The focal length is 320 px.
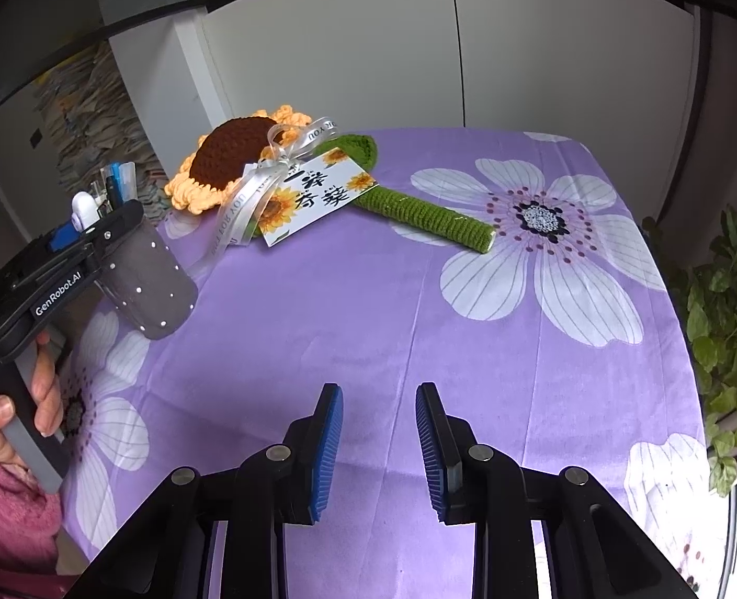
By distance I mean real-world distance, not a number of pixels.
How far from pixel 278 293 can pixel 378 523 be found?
18.1cm

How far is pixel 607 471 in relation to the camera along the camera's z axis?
120 mm

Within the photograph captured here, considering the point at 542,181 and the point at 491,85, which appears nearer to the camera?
the point at 542,181

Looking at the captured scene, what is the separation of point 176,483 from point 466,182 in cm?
33.0

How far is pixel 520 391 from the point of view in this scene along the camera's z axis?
165mm

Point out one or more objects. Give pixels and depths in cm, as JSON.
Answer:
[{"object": "cup", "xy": [148, 285], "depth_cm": 21.1}]

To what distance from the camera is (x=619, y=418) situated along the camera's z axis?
0.449ft

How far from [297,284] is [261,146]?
8.00 inches

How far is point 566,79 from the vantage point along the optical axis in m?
0.431

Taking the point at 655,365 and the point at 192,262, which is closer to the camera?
the point at 655,365

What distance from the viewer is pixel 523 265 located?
0.225 meters

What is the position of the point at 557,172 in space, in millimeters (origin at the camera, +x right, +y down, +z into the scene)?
(212, -145, 299)

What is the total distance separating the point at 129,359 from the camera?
23.4cm

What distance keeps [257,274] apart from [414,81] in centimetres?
51.8

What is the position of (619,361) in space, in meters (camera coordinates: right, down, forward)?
(0.161, 0.039, 0.159)

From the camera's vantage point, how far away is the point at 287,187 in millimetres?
298

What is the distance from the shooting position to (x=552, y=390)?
16.0 cm
